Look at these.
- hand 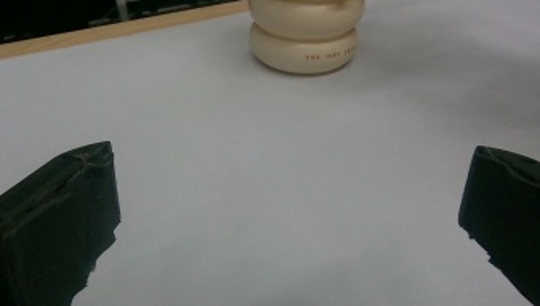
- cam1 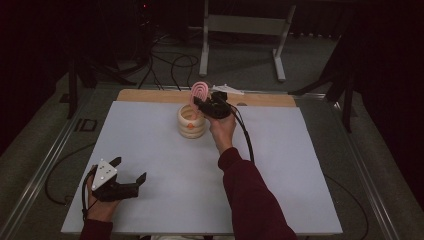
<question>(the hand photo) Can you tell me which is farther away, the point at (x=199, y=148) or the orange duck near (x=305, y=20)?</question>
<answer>The orange duck near (x=305, y=20)</answer>
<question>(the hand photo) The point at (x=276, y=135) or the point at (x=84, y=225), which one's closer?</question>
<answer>The point at (x=84, y=225)</answer>
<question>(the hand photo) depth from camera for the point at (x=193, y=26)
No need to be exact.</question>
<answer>40 cm</answer>
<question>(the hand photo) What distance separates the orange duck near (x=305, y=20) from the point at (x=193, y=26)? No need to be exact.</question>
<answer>18 cm</answer>
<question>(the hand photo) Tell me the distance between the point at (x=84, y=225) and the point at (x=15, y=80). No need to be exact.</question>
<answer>31 cm</answer>
